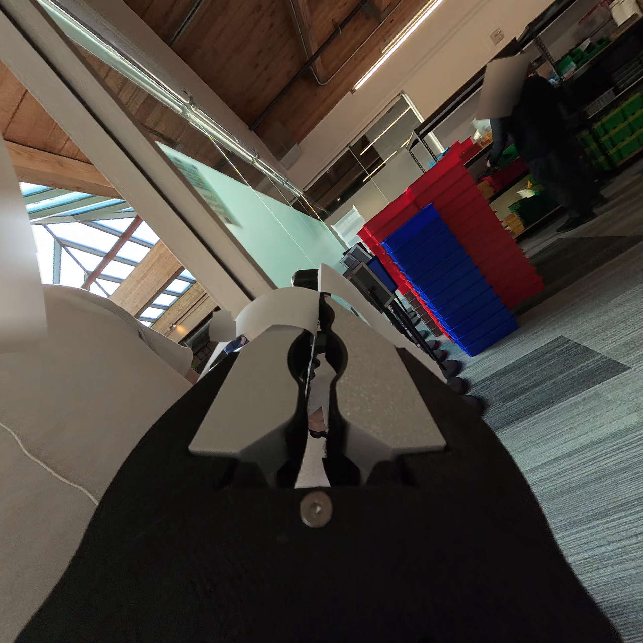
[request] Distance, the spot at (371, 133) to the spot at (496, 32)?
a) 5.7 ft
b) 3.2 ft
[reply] a
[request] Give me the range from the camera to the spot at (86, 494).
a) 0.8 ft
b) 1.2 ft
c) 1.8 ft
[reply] a
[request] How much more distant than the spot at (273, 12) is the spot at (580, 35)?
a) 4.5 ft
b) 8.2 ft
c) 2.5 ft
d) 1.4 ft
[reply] d
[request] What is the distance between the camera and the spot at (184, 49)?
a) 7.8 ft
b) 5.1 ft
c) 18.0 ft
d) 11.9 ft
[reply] a
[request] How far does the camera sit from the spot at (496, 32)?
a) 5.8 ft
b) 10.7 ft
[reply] b
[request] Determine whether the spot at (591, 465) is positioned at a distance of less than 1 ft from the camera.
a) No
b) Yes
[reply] a
